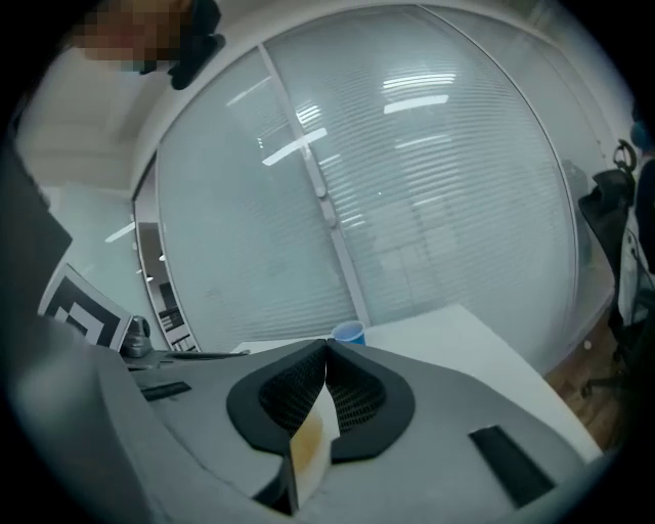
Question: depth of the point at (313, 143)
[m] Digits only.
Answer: 0.442

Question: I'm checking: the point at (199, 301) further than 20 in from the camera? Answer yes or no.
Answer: yes

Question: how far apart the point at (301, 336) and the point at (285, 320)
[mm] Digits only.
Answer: 87

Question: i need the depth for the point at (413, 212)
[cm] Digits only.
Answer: 41.1

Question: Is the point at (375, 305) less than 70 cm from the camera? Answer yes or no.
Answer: yes

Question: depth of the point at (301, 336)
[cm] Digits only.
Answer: 55.9

